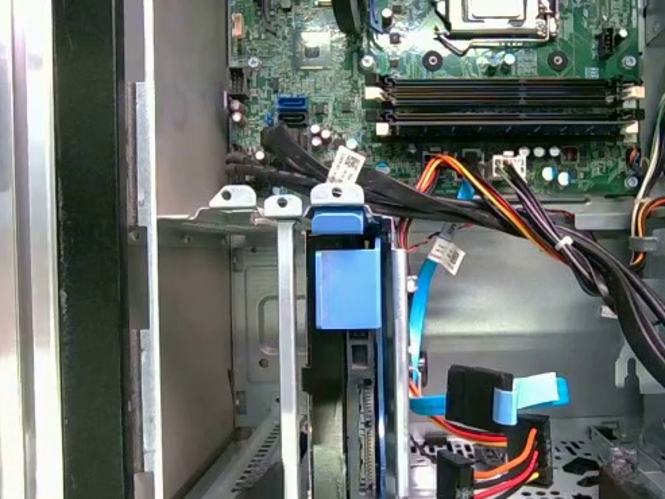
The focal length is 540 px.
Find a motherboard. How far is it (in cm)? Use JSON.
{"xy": [401, 47], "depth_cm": 31.7}
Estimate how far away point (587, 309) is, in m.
0.341
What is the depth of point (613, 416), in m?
0.341
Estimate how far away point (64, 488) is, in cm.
15.8
